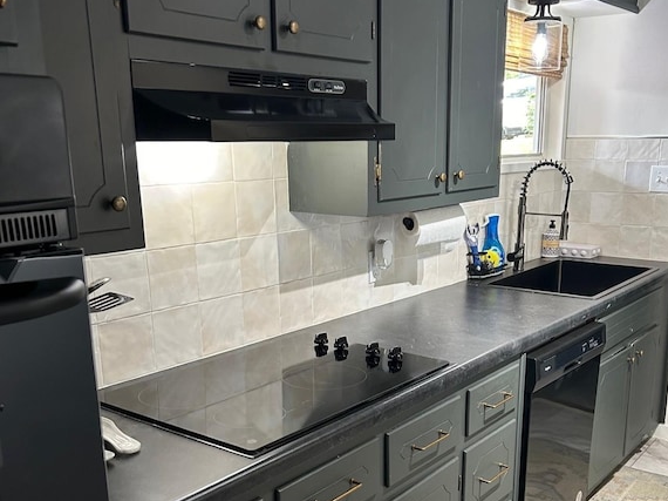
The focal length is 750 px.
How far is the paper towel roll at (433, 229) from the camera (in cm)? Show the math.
Edges: (401, 232), (467, 222)
Actual span: about 24.9 cm
Apparent span = sqrt((467 - 401)^2 + (232 - 222)^2) = 67 px
Depth = focal length * actual span / apparent span = 750 * 24.9 / 67 = 278.7 cm
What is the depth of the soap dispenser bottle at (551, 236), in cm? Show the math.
Edges: (551, 219), (550, 258)
Actual span: about 20.0 cm
Apparent span = sqrt((551 - 550)^2 + (258 - 219)^2) = 39 px
Depth = focal length * actual span / apparent span = 750 * 20.0 / 39 = 384.6 cm
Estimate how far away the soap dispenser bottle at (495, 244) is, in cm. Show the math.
Edges: (487, 215), (495, 267)
Actual span: about 23.7 cm
Apparent span = sqrt((495 - 487)^2 + (267 - 215)^2) = 53 px
Depth = focal length * actual span / apparent span = 750 * 23.7 / 53 = 335.4 cm
